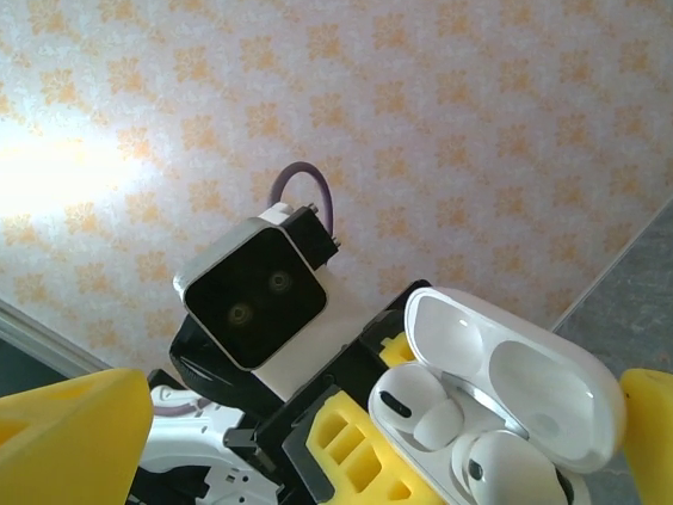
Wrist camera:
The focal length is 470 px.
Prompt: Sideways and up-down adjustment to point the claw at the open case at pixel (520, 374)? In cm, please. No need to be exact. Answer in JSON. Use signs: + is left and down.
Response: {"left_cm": -3, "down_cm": 0}

